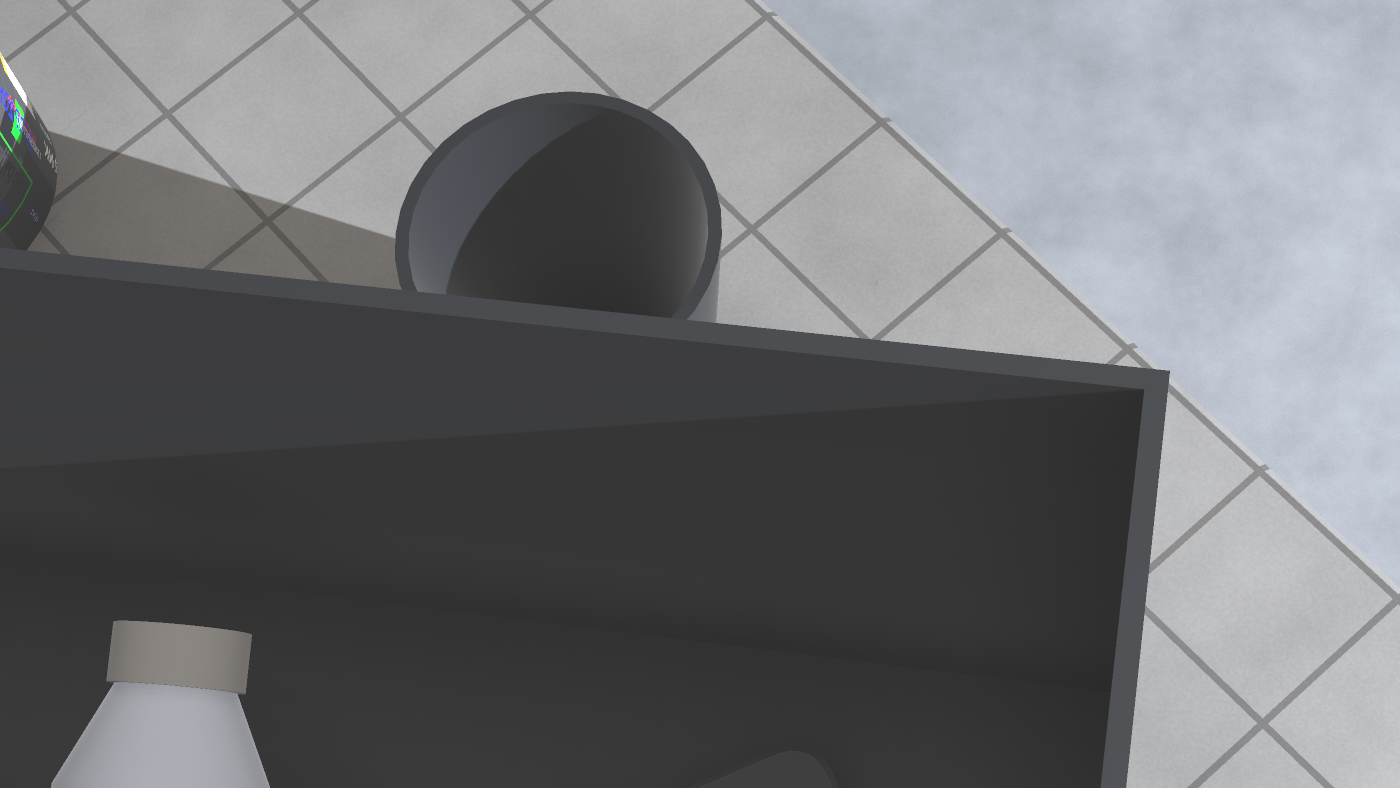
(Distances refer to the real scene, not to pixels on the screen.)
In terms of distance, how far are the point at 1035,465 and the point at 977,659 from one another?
11.7 cm

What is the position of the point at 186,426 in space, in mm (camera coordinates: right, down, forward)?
(-107, 7, 584)

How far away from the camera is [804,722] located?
2.123 ft

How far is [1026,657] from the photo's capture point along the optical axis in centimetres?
63.1

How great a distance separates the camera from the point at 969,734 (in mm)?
642

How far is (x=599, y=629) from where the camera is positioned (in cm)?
66.1

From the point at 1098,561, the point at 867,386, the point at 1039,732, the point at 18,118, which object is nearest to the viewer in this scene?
the point at 867,386

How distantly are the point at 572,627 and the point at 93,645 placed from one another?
0.379 ft

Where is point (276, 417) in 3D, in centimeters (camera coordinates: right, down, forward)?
(-8.6, 0.5, 57.1)

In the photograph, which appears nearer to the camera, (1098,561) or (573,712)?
(1098,561)

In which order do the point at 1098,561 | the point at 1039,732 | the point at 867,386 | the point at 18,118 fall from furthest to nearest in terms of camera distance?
the point at 18,118 → the point at 1039,732 → the point at 1098,561 → the point at 867,386

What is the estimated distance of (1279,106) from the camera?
172.2 cm

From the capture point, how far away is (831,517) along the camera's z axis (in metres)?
0.572

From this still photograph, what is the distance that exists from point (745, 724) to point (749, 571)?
0.055 metres

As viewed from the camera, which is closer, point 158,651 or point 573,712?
point 158,651

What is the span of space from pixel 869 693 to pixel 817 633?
2.1cm

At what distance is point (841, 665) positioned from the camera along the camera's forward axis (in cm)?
65.2

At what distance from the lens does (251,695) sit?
663 millimetres

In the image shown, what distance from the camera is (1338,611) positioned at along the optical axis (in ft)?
2.128

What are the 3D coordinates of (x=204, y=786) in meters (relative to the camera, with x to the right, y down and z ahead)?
(-0.104, 0.082, 0.589)

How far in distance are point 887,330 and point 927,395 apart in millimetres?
181

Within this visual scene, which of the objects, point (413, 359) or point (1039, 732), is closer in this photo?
point (413, 359)

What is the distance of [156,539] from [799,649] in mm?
152
